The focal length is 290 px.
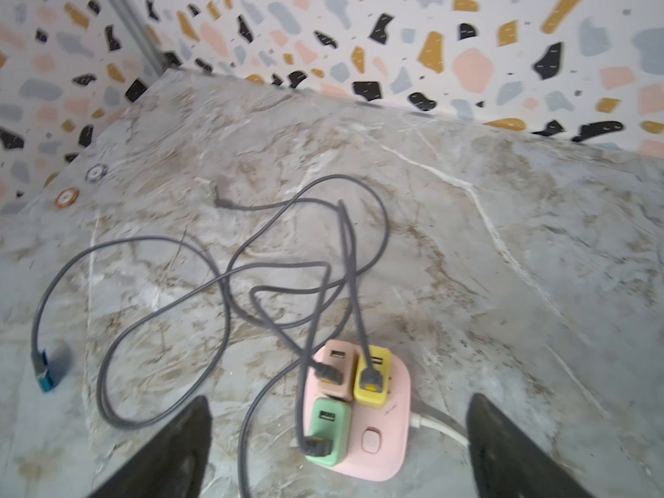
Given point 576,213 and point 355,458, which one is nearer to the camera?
point 355,458

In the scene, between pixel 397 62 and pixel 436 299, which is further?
pixel 397 62

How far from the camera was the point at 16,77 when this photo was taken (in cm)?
52.4

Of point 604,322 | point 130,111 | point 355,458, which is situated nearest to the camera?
point 355,458

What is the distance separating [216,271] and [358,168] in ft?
0.803

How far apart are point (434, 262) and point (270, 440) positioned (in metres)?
0.251

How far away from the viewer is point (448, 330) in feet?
1.012

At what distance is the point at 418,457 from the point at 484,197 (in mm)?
293

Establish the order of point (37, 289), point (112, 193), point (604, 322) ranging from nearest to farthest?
point (604, 322) → point (37, 289) → point (112, 193)

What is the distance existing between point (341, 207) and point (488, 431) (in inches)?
13.43

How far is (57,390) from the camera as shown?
1.163ft

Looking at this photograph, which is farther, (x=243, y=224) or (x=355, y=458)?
(x=243, y=224)

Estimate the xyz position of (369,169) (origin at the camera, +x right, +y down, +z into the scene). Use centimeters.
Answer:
(5.7, -11.2, 43.4)

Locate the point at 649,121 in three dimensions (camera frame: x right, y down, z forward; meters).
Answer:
(0.408, -0.152, 0.358)

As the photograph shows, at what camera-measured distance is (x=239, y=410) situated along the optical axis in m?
0.308

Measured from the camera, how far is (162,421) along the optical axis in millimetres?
316

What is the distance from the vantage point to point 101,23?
0.600 metres

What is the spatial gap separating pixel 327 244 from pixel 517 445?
1.056 ft

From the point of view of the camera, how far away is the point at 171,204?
46.7 cm

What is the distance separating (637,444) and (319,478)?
0.274m

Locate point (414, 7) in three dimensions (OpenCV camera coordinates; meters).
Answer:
(0.114, -0.308, 0.390)

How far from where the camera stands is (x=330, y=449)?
20.4cm

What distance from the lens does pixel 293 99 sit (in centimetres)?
54.5
